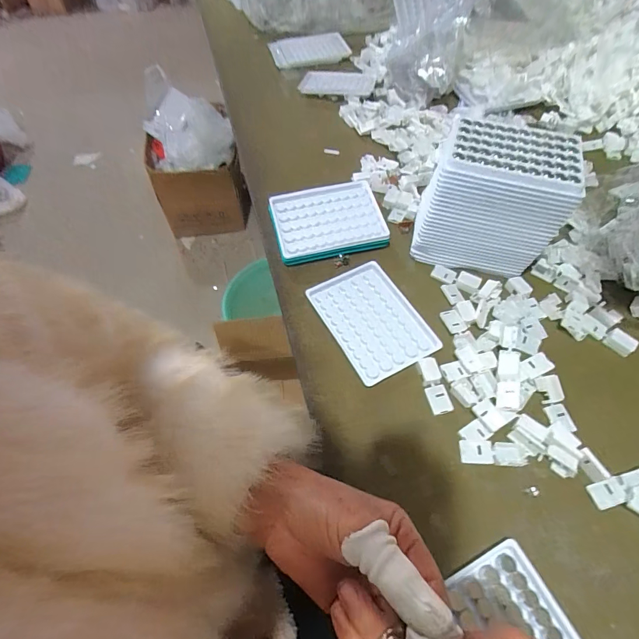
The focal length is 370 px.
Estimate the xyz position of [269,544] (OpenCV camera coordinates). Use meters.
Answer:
(-0.032, 0.144, 0.235)

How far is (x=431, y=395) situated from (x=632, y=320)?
0.840 feet

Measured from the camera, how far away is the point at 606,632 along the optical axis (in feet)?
0.87

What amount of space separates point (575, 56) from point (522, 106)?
0.14 meters

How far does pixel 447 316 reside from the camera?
0.40 meters

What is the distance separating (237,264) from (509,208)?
1.13 metres

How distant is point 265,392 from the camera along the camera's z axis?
0.30m

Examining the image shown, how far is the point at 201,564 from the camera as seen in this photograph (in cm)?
22.3

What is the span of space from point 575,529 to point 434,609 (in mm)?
191

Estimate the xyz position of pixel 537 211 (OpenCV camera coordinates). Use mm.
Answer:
(216, -107, 364)

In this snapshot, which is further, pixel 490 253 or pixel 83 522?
pixel 490 253

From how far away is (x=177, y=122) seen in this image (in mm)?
1242

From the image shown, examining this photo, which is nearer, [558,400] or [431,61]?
[558,400]

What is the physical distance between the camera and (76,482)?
16.1cm

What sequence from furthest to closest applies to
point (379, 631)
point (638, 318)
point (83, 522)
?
1. point (638, 318)
2. point (379, 631)
3. point (83, 522)

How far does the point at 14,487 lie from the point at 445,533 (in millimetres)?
283

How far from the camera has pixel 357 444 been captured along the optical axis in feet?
1.09

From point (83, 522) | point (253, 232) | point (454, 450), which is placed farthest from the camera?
point (253, 232)

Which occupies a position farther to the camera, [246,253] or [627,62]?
[246,253]

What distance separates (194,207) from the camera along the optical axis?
129.3cm

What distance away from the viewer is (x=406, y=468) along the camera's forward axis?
0.32 meters

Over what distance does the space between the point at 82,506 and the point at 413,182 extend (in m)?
0.48

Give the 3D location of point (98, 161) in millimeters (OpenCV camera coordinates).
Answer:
(-973, -696, 1617)
